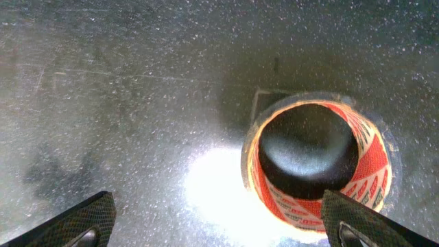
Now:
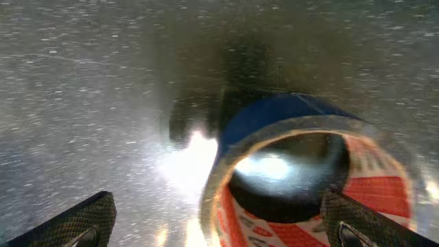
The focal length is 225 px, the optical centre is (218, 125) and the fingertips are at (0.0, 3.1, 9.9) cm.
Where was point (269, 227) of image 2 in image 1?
[298, 203]
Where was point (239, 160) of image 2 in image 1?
[265, 123]
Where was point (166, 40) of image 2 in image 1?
[220, 62]
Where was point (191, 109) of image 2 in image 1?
[236, 107]
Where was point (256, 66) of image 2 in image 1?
[280, 77]
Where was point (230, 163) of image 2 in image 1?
[259, 125]
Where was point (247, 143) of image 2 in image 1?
[270, 111]
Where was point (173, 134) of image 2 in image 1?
[222, 125]
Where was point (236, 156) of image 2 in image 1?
[263, 120]
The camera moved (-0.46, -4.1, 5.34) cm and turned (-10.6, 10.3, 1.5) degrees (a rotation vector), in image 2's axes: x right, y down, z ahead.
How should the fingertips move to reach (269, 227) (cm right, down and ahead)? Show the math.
Same point in image 1: (298, 203)
Lens distortion: small
Without the rotation = (298, 203) rotated by (10.6, -10.3, -1.5) degrees = (254, 155)
Disparity in y = 155 - 227 = -72 px
Pixels from centre = 155 - 125 = 30 px
Depth = (focal length * move down - pixels from centre * move ahead) / disparity = (225 * (-4.1) - 30 * 5.34) / (-72) = (-922.5 - 160.2) / (-72) = -1082.7 / (-72) = 15.0 cm
Right of the camera = (x - centre x) * depth / focal length = (269 - 218) * 15.0 / 225 = 3.4 cm
Down from the camera = (y - centre y) * depth / focal length = (227 - 125) * 15.0 / 225 = 6.8 cm
Offset = (right, down, depth) - fingertips = (3.4, 6.8, 15.0) - (0.0, 3.1, 9.9) = (3.4, 3.7, 5.1) cm
Would the fingertips close on that exact spot? no
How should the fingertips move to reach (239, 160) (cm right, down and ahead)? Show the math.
Same point in image 1: (265, 123)
Lens distortion: small
Without the rotation = (265, 123) rotated by (10.6, -10.3, -1.5) degrees = (224, 80)
Disparity in y = 80 - 160 = -80 px
Pixels from centre = 80 - 125 = -45 px
Depth = (focal length * move down - pixels from centre * move ahead) / disparity = (225 * (-4.1) - (-45) * 5.34) / (-80) = (-922.5 - (-240.3)) / (-80) = -682.2 / (-80) = 8.5 cm
Right of the camera = (x - centre x) * depth / focal length = (239 - 218) * 8.5 / 225 = 0.8 cm
Down from the camera = (y - centre y) * depth / focal length = (160 - 125) * 8.5 / 225 = 1.3 cm
Offset = (right, down, depth) - fingertips = (0.8, 1.3, 8.5) - (0.0, 3.1, 9.9) = (0.8, -1.8, -1.4) cm
Would the fingertips close on that exact spot? no
